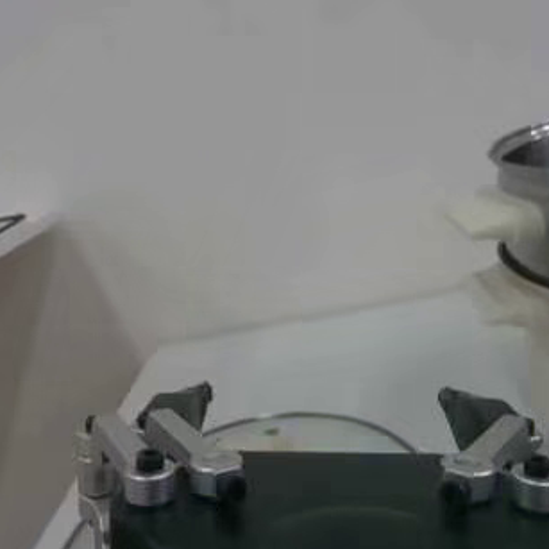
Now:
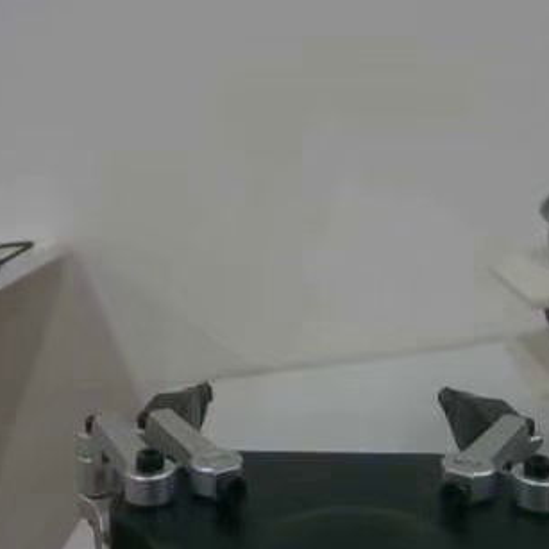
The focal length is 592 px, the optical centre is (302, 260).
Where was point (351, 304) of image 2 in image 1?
[332, 258]
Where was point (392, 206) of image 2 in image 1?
[366, 161]
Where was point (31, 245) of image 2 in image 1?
[22, 218]
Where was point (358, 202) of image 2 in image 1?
[333, 159]
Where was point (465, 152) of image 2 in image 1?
[434, 105]
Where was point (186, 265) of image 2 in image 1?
[173, 229]
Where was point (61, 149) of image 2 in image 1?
[45, 124]
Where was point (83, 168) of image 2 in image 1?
[67, 142]
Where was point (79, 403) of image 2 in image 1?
[81, 366]
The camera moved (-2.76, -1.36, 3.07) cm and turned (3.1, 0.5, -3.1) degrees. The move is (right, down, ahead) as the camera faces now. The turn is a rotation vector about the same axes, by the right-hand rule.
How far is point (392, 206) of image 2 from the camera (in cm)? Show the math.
Same point in image 1: (366, 161)
Lens distortion: small
Corrected for the turn = (366, 161) rotated by (-3.1, -0.5, 3.1) degrees = (365, 197)
Parallax in x = 365 - 392 = -27 px
Pixels from centre = 365 - 302 = 63 px
Depth = (focal length * move right - pixels from centre * move ahead) / parallax = (592 * (-2.76) - 63 * 3.07) / (-27) = (-1633.92 - 193.41) / (-27) = -1827.33 / (-27) = 67.7 cm
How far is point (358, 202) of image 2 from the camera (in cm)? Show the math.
Same point in image 1: (333, 159)
Lens distortion: small
Corrected for the turn = (333, 159) rotated by (-3.1, -0.5, 3.1) degrees = (332, 193)
Parallax in x = 332 - 358 = -26 px
Pixels from centre = 332 - 302 = 30 px
Depth = (focal length * move right - pixels from centre * move ahead) / parallax = (592 * (-2.76) - 30 * 3.07) / (-26) = (-1633.92 - 92.1) / (-26) = -1726.02 / (-26) = 66.4 cm
